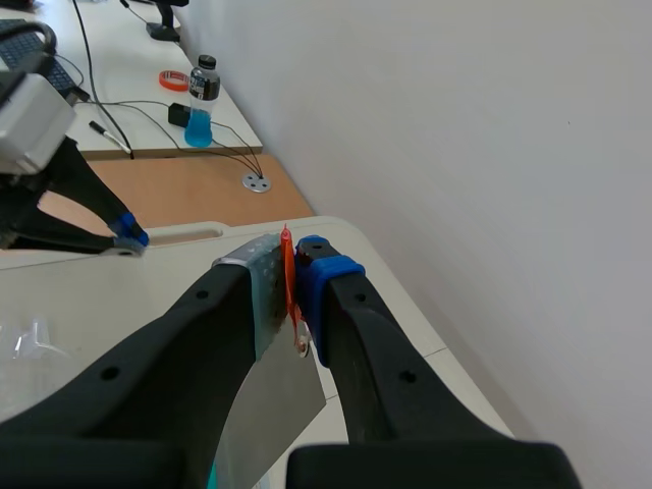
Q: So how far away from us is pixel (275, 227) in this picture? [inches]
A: approximately 23.1 inches
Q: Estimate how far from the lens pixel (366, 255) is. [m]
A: approximately 0.610 metres
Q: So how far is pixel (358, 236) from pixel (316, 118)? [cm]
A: approximately 41.5 centimetres
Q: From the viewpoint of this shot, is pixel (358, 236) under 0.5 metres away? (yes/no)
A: no
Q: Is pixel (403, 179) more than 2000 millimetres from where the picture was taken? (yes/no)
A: no
